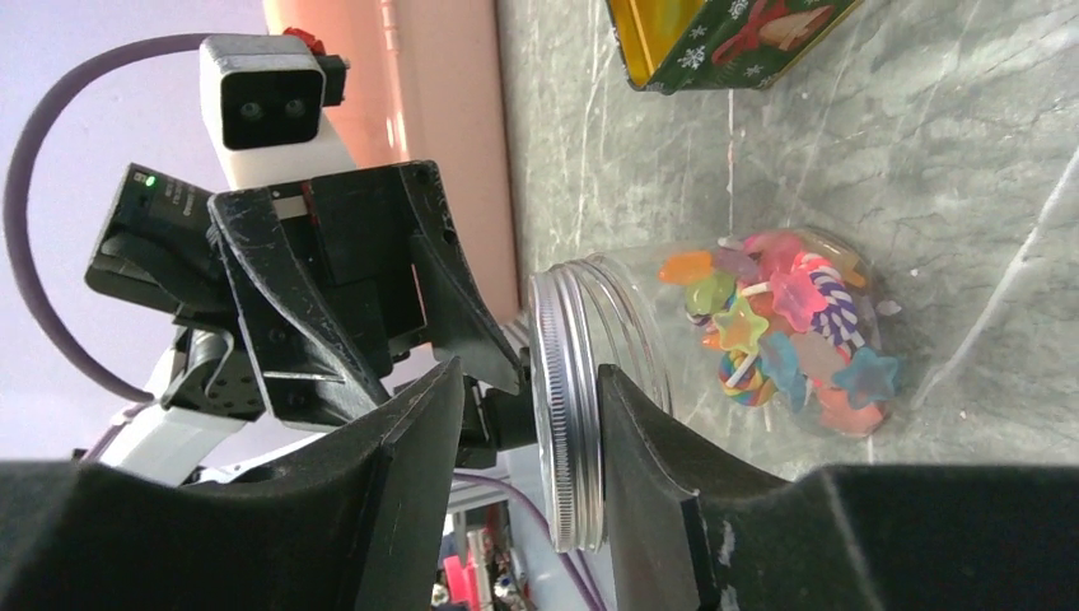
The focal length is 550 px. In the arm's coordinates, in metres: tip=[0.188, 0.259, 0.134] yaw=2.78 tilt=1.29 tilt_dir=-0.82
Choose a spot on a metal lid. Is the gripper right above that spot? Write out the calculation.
Metal lid: pixel (564, 368)
Where the gripper would land: (822, 323)
Error right in the picture ≈ 0.005 m, after correcting for the viewing angle (in raw pixels, the point is left of the landing spot)
Error up in the picture ≈ 0.003 m
Picture right, in the arm's axes = (cos(yaw), sin(yaw)) = (cos(2.78), sin(2.78)) = (-0.935, 0.354)
Picture up, in the arm's axes = (-sin(yaw), cos(yaw)) = (-0.354, -0.935)
Move = error right × picture right + error up × picture up = 0.005 × (-0.935, 0.354) + 0.003 × (-0.354, -0.935) = (-0.006, -0.001) m
Goal = tip + move = (0.188, 0.259) + (-0.006, -0.001) = (0.182, 0.258) m
Length of the move = √((-0.006)² + (-0.001)²) = 0.006 m
Lined up (within 0.02 m)? 0.006 < 0.02, so yes
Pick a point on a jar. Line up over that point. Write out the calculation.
Jar: pixel (720, 298)
Where the gripper would land: (822, 323)
Error right in the picture ≈ -0.026 m
Error up in the picture ≈ 0.001 m
Picture right, in the arm's axes = (cos(yaw), sin(yaw)) = (cos(2.78), sin(2.78)) = (-0.935, 0.354)
Picture up, in the arm's axes = (-sin(yaw), cos(yaw)) = (-0.354, -0.935)
Move = error right × picture right + error up × picture up = -0.026 × (-0.935, 0.354) + 0.001 × (-0.354, -0.935) = (0.024, -0.010) m
Goal = tip + move = (0.188, 0.259) + (0.024, -0.010) = (0.212, 0.249) m
Length of the move = √(0.024² + (-0.010)²) = 0.026 m
Lined up already (within 0.02 m)? 0.026 ≥ 0.02, so no
